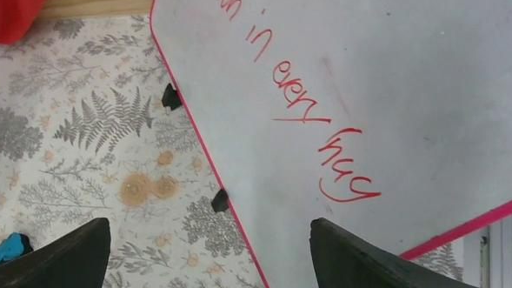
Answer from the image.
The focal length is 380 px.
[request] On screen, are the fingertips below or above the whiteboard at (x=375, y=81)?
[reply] In the picture, the fingertips are below the whiteboard at (x=375, y=81).
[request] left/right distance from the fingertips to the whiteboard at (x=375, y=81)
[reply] Something like 0.101 m to the right.
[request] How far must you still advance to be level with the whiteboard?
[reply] Approx. 0.113 m.
